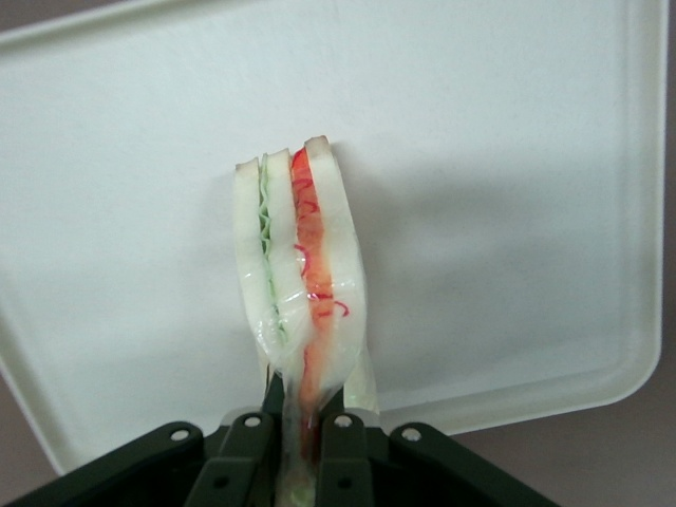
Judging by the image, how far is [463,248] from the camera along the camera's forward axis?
229mm

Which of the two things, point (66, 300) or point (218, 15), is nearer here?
point (218, 15)

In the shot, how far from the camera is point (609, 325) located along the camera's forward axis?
0.24 metres

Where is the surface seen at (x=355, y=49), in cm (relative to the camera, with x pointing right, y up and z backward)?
(0.7, 10.2, -19.8)

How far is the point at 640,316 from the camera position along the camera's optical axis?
242mm

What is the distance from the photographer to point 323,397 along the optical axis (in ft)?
0.47

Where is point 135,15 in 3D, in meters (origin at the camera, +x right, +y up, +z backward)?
(-0.097, 0.116, -0.193)

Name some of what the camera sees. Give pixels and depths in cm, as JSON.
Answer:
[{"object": "sandwich", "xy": [299, 265], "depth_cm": 16.9}, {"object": "tray", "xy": [506, 158], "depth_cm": 21.4}]

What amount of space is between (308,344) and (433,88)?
140 millimetres

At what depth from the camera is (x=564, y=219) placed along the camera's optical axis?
0.736 feet

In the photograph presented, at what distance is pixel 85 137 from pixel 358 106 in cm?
14.1

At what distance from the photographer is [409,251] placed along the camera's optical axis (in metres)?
0.23

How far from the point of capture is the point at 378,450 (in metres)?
0.11

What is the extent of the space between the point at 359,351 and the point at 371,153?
4.19 inches

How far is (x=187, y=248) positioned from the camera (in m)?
0.23

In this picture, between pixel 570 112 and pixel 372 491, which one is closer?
pixel 372 491

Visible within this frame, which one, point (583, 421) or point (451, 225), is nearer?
point (451, 225)

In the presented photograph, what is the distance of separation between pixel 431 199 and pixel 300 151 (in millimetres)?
74
